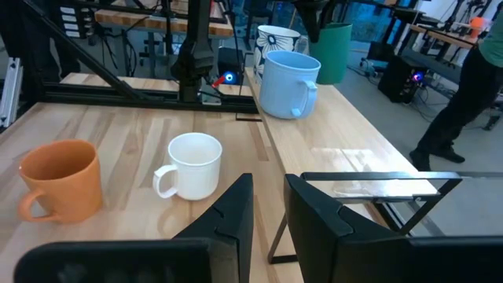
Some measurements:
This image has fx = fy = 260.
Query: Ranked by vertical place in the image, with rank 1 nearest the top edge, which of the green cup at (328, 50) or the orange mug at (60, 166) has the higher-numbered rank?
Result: the orange mug
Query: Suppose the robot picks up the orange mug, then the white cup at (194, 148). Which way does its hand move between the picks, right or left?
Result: right
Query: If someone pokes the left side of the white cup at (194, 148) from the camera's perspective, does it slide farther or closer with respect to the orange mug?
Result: farther
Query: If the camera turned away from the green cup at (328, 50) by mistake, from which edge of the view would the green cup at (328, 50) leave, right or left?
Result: right
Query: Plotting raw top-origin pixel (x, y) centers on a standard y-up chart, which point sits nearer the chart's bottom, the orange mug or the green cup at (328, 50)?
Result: the green cup
